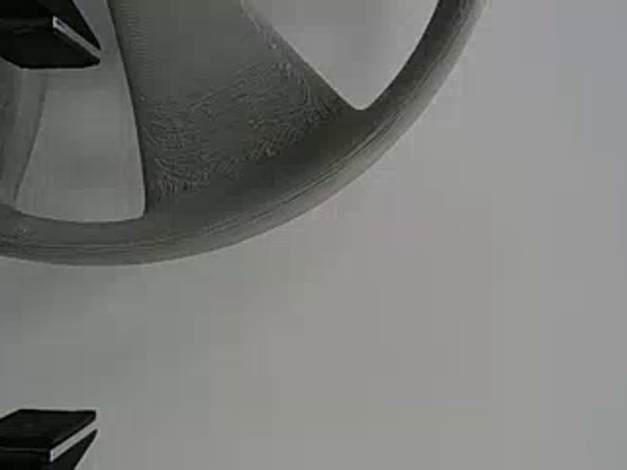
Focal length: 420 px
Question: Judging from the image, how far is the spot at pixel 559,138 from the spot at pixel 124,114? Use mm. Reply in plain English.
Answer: Approximately 241 mm.

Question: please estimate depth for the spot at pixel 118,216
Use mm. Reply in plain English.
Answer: Roughly 244 mm.

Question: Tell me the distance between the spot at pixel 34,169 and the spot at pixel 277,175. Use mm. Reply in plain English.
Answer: Close to 194 mm.

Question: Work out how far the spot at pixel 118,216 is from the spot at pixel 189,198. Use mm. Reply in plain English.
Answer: Best guess: 126 mm.

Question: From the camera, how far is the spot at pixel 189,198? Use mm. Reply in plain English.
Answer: 141 mm from the camera.

